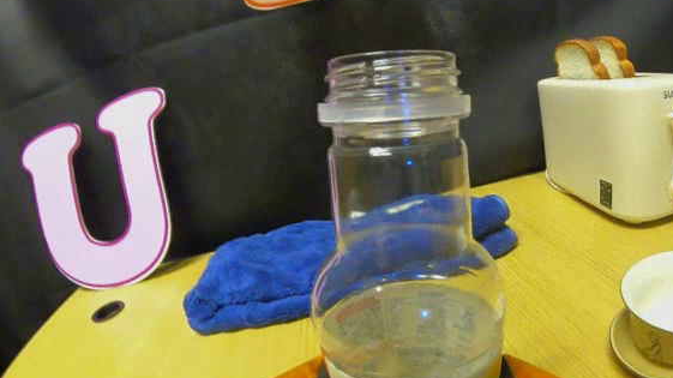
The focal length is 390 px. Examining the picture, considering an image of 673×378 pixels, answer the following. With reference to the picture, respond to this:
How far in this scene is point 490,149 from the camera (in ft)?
1.688

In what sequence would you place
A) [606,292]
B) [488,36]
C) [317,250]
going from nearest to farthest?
[606,292] → [317,250] → [488,36]

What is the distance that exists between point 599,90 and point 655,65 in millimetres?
341

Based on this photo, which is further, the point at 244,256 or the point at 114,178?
the point at 114,178

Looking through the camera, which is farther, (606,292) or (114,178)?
(114,178)

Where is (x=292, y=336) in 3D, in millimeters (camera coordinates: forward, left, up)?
(293, 41, -135)

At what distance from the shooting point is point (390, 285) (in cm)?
9.3

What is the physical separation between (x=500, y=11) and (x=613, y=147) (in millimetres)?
287

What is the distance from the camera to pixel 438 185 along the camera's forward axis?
9.1 centimetres

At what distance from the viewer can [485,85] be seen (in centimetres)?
47.9

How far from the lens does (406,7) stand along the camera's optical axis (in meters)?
0.434

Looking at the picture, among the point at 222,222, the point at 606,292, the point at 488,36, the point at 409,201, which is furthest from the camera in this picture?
the point at 222,222

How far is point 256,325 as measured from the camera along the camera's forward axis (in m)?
0.317

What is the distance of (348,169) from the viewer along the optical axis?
0.096 meters

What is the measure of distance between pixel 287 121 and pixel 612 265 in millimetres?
411

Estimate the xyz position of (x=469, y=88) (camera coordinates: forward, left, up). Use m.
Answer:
(0.477, -0.174, 0.156)

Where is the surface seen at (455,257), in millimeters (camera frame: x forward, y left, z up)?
(95, -31, -20)

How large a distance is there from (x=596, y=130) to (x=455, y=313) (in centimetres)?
32.0

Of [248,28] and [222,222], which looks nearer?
[248,28]

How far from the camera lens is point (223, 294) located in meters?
0.336

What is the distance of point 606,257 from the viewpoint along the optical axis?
0.262 m

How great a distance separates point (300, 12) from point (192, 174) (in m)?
0.275

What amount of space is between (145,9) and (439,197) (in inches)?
20.24
